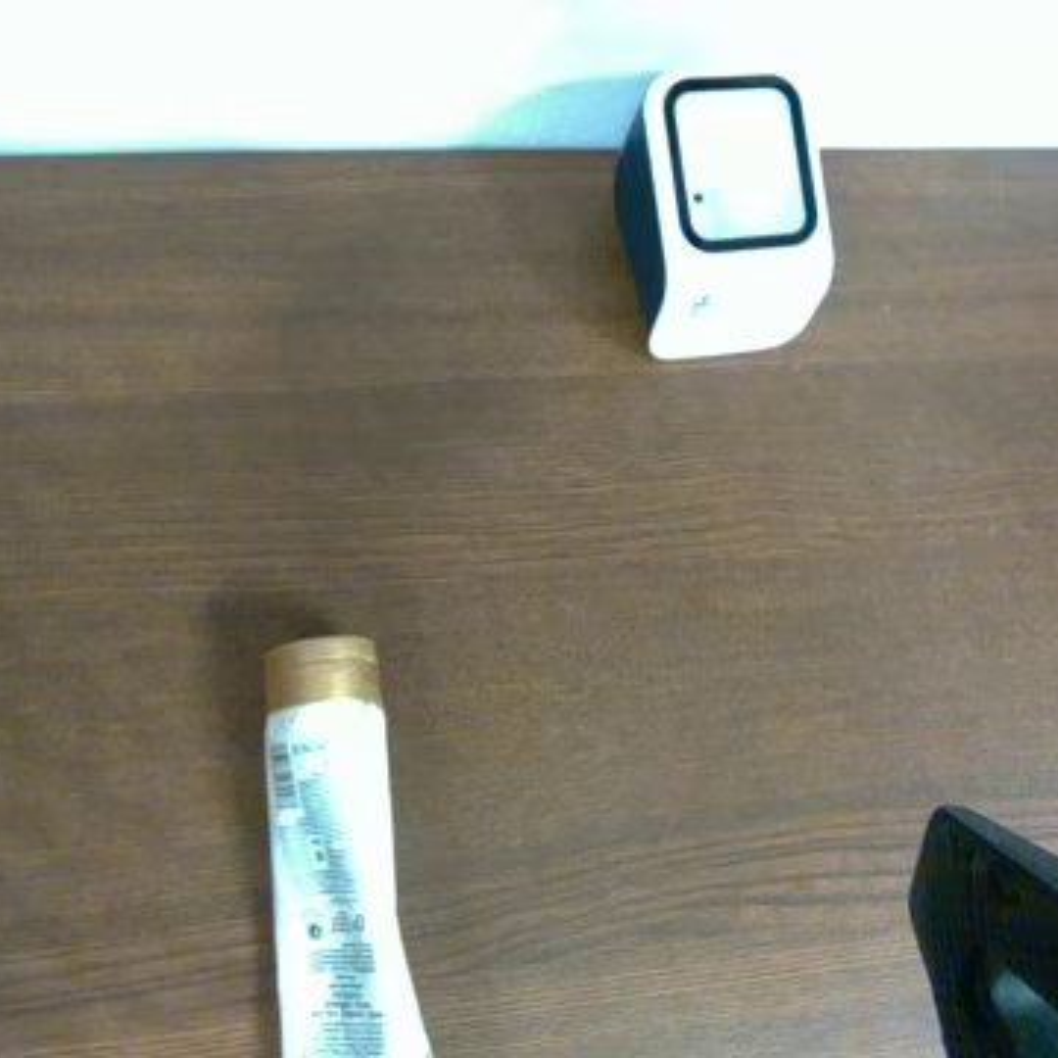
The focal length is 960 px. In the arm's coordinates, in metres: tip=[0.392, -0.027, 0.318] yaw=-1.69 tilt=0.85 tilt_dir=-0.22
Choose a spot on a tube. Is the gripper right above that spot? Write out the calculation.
Tube: at (345, 983)
Where the gripper would land: (360, 902)
Gap right in the image ≈ -0.005 m
Gap up in the image ≈ -0.028 m
Image right, in the arm's axes = (cos(yaw), sin(yaw)) = (cos(-1.69), sin(-1.69)) = (-0.119, -0.993)
Image up, in the arm's axes = (-sin(yaw), cos(yaw)) = (0.993, -0.119)
Move = gap right × image right + gap up × image up = -0.005 × (-0.119, -0.993) + (-0.028) × (0.993, -0.119) = (-0.027, 0.008) m
Target = tip + move = (0.392, -0.027) + (-0.027, 0.008) = (0.365, -0.019) m
Distance to move = √((-0.027)² + 0.008²) = 0.028 m
Lined up (within 0.02 m)? 0.028 ≥ 0.02, so no
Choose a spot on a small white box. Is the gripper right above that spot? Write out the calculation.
Small white box: at (724, 218)
Where the gripper would land: (360, 902)
Gap right in the image ≈ 0.158 m
Gap up in the image ≈ 0.308 m
Image right, in the arm's axes = (cos(yaw), sin(yaw)) = (cos(-1.69), sin(-1.69)) = (-0.119, -0.993)
Image up, in the arm's axes = (-sin(yaw), cos(yaw)) = (0.993, -0.119)
Move = gap right × image right + gap up × image up = 0.158 × (-0.119, -0.993) + 0.308 × (0.993, -0.119) = (0.287, -0.194) m
Target = tip + move = (0.392, -0.027) + (0.287, -0.194) = (0.679, -0.221) m
Distance to move = √(0.287² + (-0.194)²) = 0.346 m
Lined up (within 0.02 m)? 0.346 ≥ 0.02, so no
